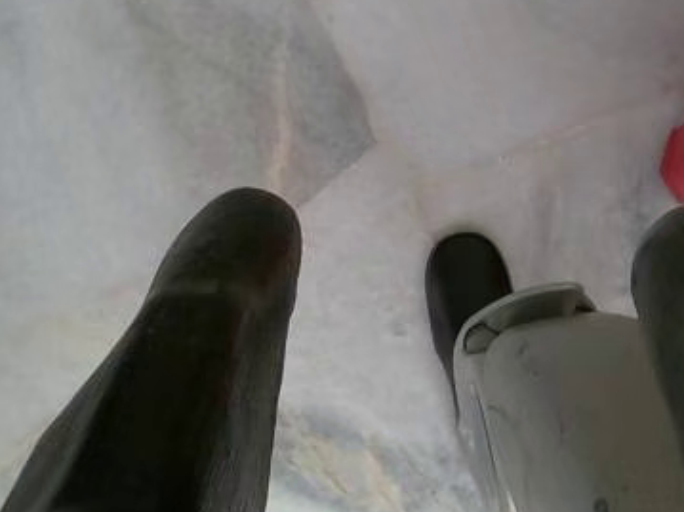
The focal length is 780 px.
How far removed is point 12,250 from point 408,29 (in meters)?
0.395

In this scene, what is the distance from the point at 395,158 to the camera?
0.656 m

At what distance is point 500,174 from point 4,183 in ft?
1.412

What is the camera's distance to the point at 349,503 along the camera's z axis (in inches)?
26.89

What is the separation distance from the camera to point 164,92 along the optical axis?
26.71 inches

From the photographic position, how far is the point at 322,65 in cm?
65.8

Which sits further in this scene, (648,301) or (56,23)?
(56,23)

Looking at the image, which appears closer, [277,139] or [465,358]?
[465,358]

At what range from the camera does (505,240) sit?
0.649 m

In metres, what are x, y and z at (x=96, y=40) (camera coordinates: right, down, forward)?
(-0.212, -0.186, 0.683)

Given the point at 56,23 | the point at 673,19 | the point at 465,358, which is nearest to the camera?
the point at 465,358

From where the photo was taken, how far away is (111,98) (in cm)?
68.5

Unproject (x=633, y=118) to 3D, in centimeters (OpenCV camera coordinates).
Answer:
(24.3, -11.5, 62.8)

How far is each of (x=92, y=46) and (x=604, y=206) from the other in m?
0.460

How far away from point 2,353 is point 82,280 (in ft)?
0.320

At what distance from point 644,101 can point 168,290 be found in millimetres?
624

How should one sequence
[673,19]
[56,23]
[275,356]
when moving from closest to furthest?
[275,356], [673,19], [56,23]

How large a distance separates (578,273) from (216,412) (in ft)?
2.019

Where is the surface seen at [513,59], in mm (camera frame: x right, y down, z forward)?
(143, -165, 637)

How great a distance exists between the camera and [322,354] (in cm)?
67.6

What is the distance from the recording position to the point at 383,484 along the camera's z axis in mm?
678

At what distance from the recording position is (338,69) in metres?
0.657
